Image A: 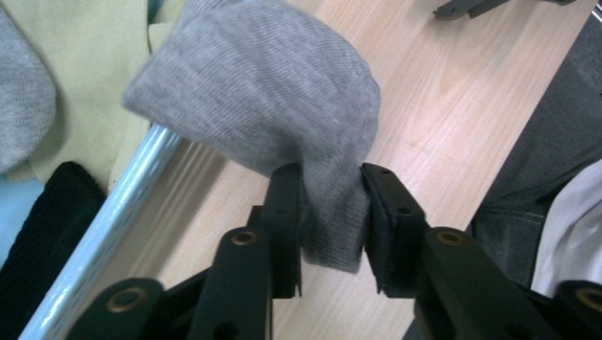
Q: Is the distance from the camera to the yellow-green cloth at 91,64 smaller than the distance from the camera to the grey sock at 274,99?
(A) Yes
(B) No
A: B
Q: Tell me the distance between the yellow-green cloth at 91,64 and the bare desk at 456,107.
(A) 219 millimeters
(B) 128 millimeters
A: A
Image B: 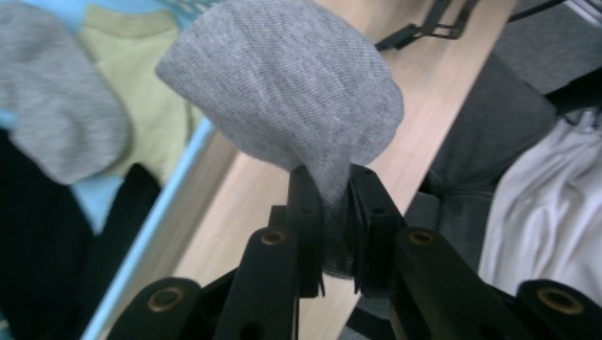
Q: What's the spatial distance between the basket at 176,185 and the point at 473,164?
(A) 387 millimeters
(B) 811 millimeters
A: A
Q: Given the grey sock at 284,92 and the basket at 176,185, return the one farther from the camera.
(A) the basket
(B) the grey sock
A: A
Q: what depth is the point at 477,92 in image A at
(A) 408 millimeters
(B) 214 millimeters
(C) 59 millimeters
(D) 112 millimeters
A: B
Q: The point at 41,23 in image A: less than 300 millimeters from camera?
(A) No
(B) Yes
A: B
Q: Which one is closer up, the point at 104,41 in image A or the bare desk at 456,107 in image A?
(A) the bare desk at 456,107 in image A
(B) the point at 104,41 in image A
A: B
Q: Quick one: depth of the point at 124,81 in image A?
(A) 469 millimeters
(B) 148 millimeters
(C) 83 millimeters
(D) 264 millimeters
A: B
